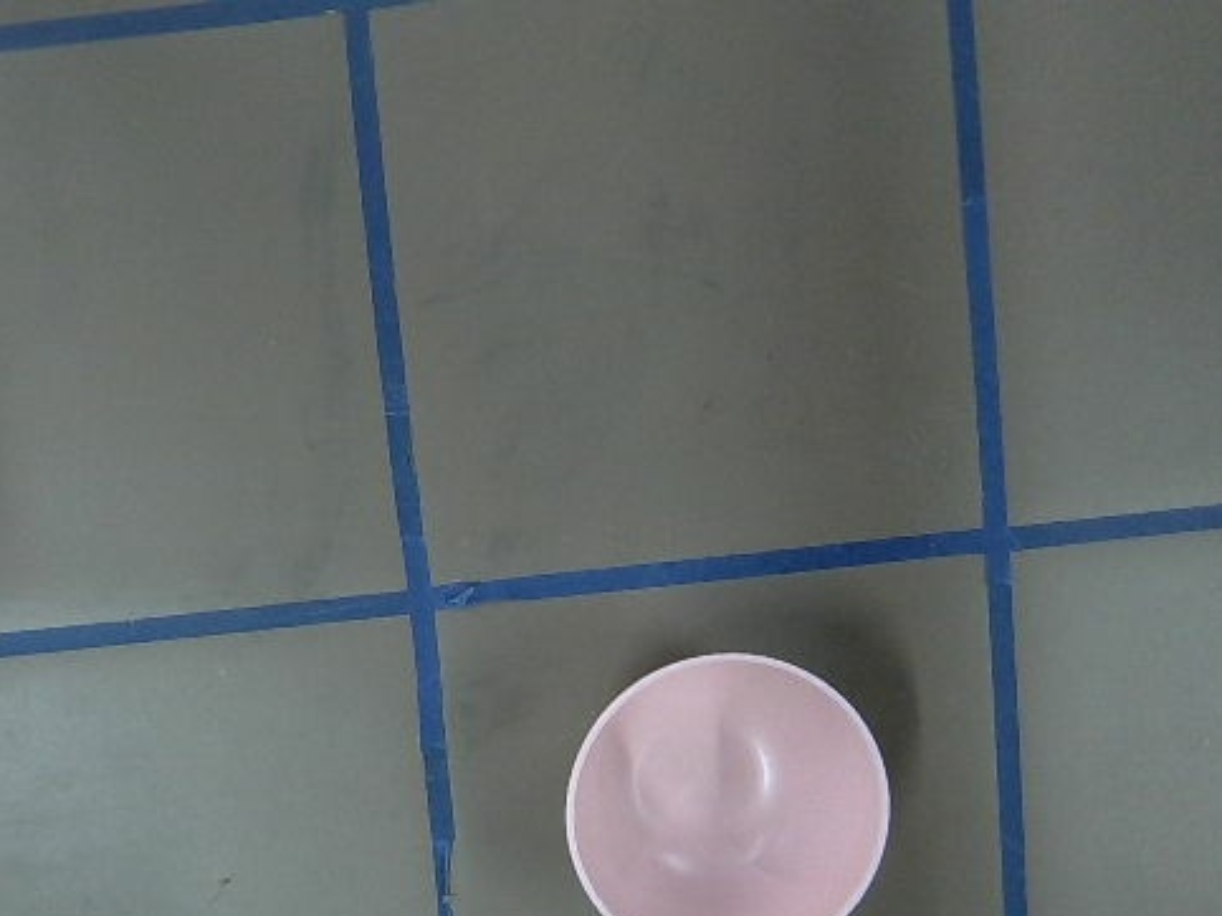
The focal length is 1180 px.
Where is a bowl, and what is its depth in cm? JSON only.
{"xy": [729, 790], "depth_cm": 48.6}
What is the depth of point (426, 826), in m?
0.492
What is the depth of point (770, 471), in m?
0.476
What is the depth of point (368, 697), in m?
0.485
